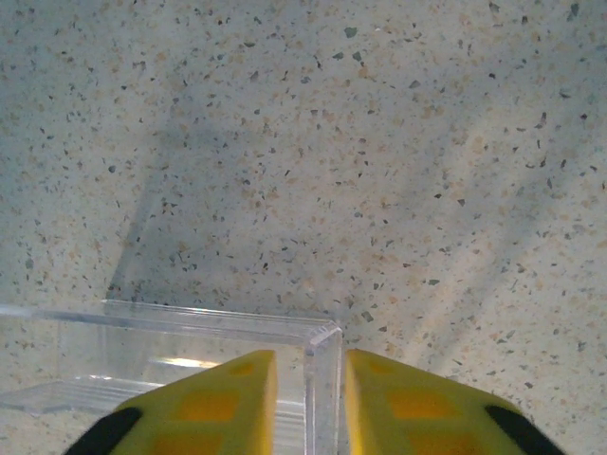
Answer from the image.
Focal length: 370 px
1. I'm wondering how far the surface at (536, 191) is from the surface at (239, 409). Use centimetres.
approx. 12.0 centimetres
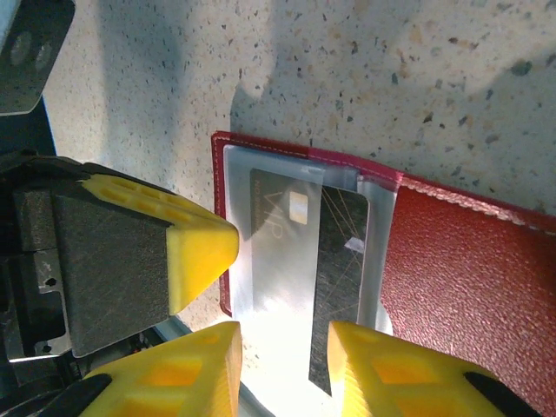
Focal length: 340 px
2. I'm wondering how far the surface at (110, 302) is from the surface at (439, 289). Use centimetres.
approx. 10.5 centimetres
